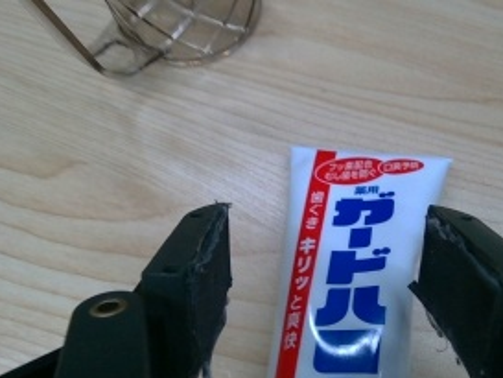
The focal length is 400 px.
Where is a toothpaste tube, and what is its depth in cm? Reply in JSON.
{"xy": [363, 196], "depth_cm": 13.9}
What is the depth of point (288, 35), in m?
0.19
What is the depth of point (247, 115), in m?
0.18
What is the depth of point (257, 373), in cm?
14.0
